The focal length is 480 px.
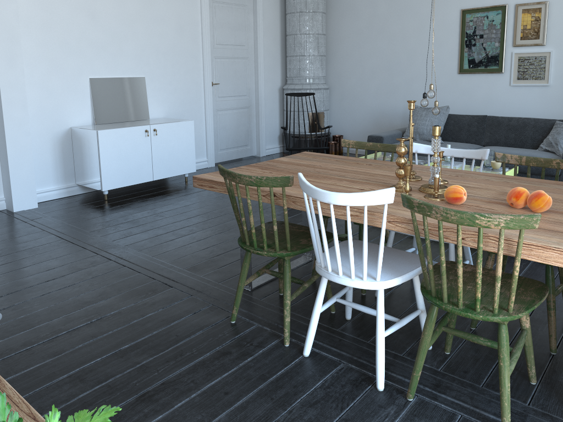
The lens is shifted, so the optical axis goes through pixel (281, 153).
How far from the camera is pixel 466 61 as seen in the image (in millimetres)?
6252

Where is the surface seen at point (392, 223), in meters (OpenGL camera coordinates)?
(0.43, -0.27, -1.88)

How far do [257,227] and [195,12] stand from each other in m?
4.33

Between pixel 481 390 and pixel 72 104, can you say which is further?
pixel 72 104

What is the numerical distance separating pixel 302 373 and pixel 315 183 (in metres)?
0.88

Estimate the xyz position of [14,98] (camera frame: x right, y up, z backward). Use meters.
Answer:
(-2.47, 0.51, -4.47)

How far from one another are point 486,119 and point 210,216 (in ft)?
11.8

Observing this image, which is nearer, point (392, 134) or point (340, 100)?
point (392, 134)

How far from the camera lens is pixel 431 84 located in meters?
4.41

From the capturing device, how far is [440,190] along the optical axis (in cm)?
221

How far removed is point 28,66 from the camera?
473 cm

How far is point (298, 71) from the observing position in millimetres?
7264

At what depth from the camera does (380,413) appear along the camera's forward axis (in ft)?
5.98

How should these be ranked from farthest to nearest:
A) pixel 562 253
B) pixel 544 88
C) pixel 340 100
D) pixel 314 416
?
pixel 340 100 > pixel 544 88 > pixel 314 416 > pixel 562 253

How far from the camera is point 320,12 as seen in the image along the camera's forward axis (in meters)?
7.18

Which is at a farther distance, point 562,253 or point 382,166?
point 382,166

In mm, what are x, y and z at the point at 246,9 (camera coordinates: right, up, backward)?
(-503, 2080, -6976)

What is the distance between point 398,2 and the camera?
6.74 m

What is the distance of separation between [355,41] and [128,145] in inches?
152

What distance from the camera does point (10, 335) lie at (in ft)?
7.89

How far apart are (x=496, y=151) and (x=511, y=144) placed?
539 mm

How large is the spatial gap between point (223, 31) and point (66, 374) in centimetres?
530

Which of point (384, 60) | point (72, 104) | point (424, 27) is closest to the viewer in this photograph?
point (72, 104)
